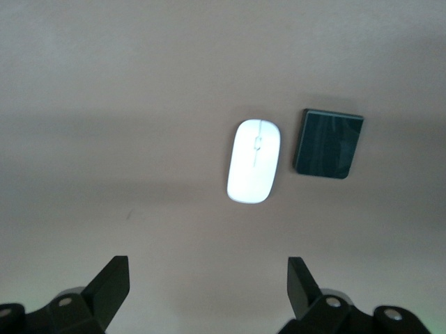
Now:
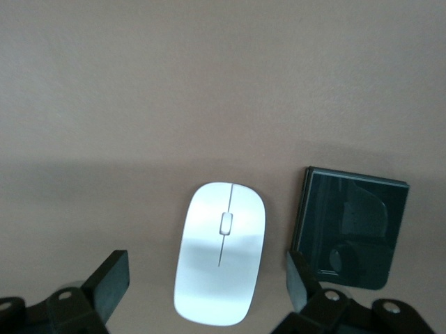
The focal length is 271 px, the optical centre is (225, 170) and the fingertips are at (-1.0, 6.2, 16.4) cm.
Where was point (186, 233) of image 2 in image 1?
[234, 149]
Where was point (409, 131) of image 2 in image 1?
[368, 85]
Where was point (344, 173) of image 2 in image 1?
[326, 112]
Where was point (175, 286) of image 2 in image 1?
[228, 181]
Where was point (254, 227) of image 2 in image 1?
[273, 144]
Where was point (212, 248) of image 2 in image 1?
[249, 157]
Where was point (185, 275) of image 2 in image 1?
[234, 174]
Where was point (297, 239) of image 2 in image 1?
[298, 153]
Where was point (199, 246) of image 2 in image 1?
[242, 156]
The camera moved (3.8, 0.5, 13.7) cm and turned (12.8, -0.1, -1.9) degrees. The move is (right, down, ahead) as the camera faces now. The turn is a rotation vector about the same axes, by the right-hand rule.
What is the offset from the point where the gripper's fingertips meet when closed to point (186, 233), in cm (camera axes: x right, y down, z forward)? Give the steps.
In image 1: (234, 149)
Lens distortion: small
Without the rotation = (234, 149) rotated by (-12.8, 0.1, 1.9) degrees = (234, 210)
Parallax in x = 234 - 186 = 48 px
Pixels from centre = 234 - 225 = 9 px
Depth = (focal length * move right - pixels from centre * move ahead) / parallax = (271 * 3.8 - 9 * 13.7) / 48 = (1029.8 - 123.3) / 48 = 906.5 / 48 = 18.9 cm
Right of the camera = (x - centre x) * depth / focal length = (186 - 225) * 18.9 / 271 = -2.7 cm
Down from the camera = (y - centre y) * depth / focal length = (233 - 170) * 18.9 / 271 = 4.4 cm
From the fingertips = (right, down, depth) - fingertips = (-2.7, 4.4, 18.9) - (-1.0, 6.2, 16.4) = (-1.7, -1.8, 2.5) cm
Between the fingers? no
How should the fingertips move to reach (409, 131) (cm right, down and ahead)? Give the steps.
In image 1: (368, 85)
Lens distortion: small
Without the rotation = (368, 85) rotated by (-12.8, 0.1, 1.9) degrees = (364, 153)
Parallax in x = 364 - 409 = -45 px
Pixels from centre = 364 - 225 = 139 px
Depth = (focal length * move right - pixels from centre * move ahead) / parallax = (271 * 3.8 - 139 * 13.7) / (-45) = (1029.8 - 1904.3) / (-45) = -874.5 / (-45) = 19.4 cm
Right of the camera: about 13.4 cm
Down from the camera: about -2.8 cm
From the fingertips = (right, down, depth) - fingertips = (13.4, -2.8, 19.4) - (-1.0, 6.2, 16.4) = (14.4, -9.0, 3.0) cm
Between the fingers? no
